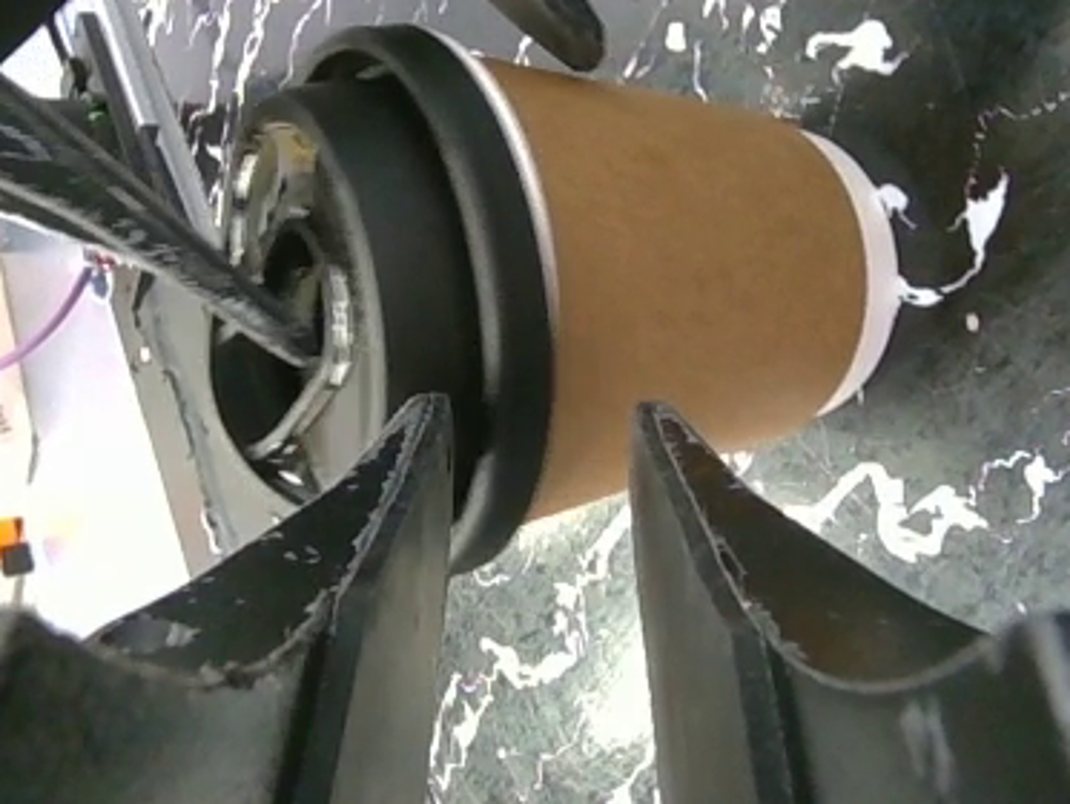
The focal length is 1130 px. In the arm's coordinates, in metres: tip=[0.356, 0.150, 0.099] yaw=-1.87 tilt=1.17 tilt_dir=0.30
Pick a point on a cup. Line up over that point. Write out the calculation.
Cup: at (701, 251)
Going straight down, the gripper lands at: (550, 421)
Gap right in the picture: about -0.005 m, ignoring height (the point only appears right of the landing spot because of the viewpoint)
Gap up in the picture: about 0.024 m
Picture right, in the arm's axes = (cos(yaw), sin(yaw)) = (cos(-1.87), sin(-1.87)) = (-0.295, -0.956)
Picture up, in the arm's axes = (-sin(yaw), cos(yaw)) = (0.956, -0.295)
Move = gap right * picture right + gap up * picture up = -0.005 * (-0.295, -0.956) + 0.024 * (0.956, -0.295) = (0.024, -0.002) m
New position = tip + move = (0.356, 0.150) + (0.024, -0.002) = (0.380, 0.148) m
Length of the move = sqrt(0.024^2 + (-0.002)^2) = 0.024 m
Lined up before moving (within 0.02 m)? 0.024 >= 0.02, so no
